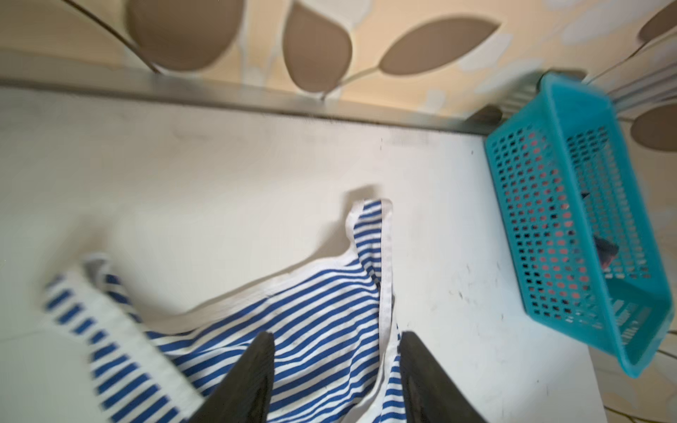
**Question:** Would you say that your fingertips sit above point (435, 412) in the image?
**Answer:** yes

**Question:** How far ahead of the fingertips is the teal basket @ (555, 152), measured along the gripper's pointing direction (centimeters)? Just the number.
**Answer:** 22.5

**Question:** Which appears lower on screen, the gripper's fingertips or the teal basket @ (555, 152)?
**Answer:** the gripper's fingertips

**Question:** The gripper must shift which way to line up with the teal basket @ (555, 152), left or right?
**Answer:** right

